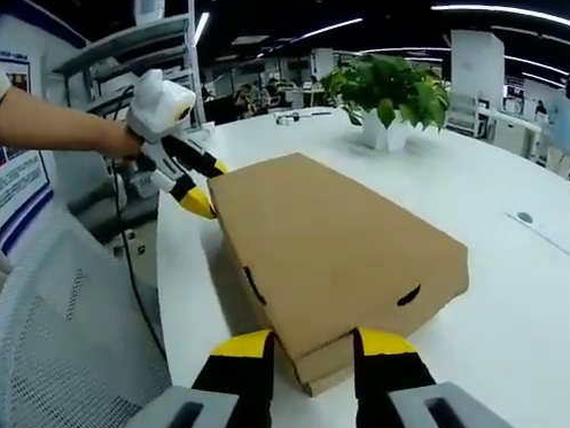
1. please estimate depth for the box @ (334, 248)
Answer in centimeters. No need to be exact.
17 cm
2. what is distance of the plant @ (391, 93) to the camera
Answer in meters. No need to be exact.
0.53 m
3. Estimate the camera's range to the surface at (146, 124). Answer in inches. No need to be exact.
9 in
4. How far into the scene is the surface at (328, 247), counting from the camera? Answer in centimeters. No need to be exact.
17 cm
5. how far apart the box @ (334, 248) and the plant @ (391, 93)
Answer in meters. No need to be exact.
0.55 m
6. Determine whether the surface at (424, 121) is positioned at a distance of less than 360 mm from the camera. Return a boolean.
False
